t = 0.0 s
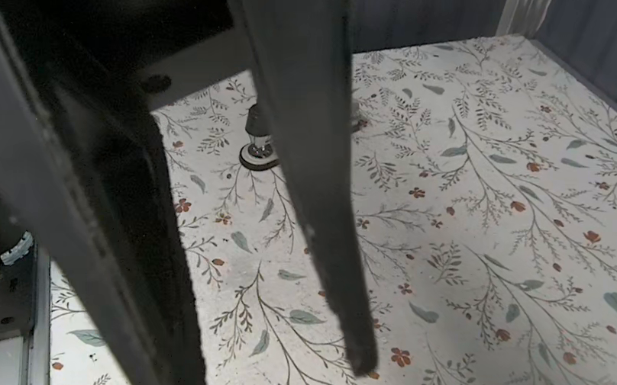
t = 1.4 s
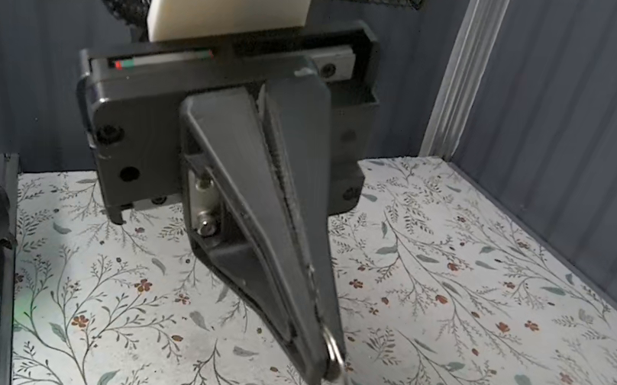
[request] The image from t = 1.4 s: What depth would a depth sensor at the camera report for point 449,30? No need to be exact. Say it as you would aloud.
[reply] Ninety-three centimetres.
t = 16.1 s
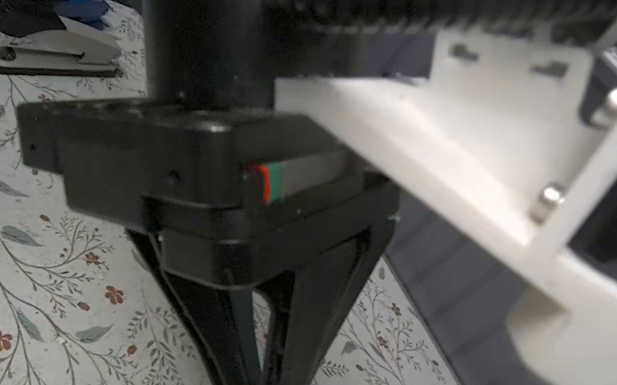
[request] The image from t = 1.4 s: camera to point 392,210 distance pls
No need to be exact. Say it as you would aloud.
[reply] Seventy-nine centimetres.
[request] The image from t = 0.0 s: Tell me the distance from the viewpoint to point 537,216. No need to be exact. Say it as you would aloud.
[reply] Fifty-five centimetres.
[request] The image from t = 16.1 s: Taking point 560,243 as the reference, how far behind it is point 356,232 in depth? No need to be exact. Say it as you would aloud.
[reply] Four centimetres.
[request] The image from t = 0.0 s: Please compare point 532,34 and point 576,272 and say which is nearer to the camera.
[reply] Point 576,272.
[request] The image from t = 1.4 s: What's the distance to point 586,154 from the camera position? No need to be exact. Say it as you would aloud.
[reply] Seventy-seven centimetres.
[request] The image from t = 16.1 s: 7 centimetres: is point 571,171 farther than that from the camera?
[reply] Yes.
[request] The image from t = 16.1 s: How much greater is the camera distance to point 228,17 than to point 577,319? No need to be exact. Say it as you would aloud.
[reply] Two centimetres.
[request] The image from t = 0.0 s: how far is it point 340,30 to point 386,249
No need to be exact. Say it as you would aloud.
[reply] Forty-four centimetres.
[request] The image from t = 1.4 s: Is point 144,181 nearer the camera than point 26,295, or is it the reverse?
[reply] Point 144,181.
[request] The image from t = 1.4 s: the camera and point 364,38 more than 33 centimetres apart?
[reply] No.
